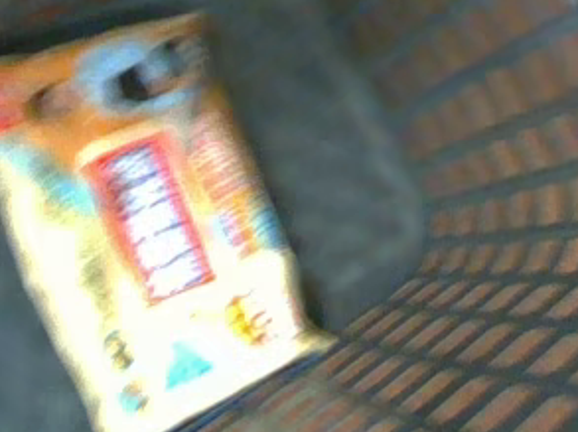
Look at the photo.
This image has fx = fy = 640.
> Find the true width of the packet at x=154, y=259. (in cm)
13.8 cm
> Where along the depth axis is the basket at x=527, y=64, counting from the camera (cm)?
About 32.3 cm from the camera.
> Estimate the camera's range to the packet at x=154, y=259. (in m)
Roughly 0.346 m.
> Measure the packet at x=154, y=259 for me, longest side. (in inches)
Maybe 8.3 in.
